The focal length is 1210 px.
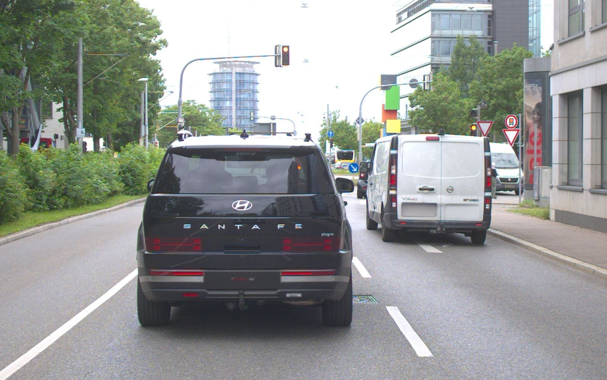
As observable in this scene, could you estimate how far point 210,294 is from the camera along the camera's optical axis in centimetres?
957

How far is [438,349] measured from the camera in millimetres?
9843

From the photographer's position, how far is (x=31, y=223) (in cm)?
2510

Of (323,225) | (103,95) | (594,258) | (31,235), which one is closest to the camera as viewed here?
(323,225)

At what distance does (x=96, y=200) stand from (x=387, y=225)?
13006 millimetres

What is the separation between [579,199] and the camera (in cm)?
2536

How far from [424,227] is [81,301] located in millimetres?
8896

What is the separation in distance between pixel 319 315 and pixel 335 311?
15 centimetres

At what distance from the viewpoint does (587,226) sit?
24600mm

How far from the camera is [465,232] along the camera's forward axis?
2065 centimetres

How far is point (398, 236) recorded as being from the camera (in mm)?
21260

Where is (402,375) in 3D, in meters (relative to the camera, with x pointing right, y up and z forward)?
(0.71, -1.31, 8.64)

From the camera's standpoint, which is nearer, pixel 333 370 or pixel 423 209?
pixel 333 370

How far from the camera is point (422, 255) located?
1909 centimetres

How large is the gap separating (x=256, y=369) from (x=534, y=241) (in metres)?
13.1

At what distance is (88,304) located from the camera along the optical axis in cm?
1268

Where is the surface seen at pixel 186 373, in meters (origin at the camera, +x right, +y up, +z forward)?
(-0.84, -1.30, 8.67)

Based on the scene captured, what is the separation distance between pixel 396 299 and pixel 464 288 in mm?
1690

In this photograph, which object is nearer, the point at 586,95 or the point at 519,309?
the point at 519,309

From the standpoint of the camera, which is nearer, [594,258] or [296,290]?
[296,290]

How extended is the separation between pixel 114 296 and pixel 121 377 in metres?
4.39

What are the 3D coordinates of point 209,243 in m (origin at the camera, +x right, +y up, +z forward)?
(-0.74, -0.42, 9.59)

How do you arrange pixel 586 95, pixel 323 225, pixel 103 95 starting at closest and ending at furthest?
pixel 323 225
pixel 586 95
pixel 103 95
